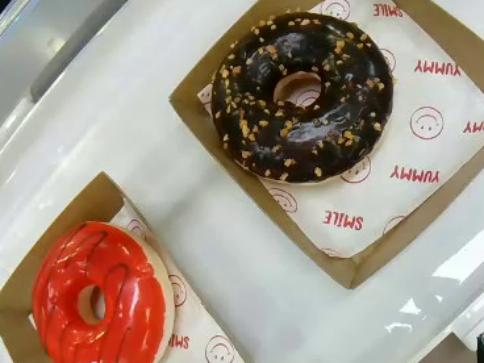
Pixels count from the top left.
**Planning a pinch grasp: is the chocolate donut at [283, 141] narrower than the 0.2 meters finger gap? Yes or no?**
Yes.

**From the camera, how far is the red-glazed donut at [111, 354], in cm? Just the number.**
23.3

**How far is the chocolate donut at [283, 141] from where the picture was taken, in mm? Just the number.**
219

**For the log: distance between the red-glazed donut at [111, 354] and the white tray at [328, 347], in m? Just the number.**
0.115

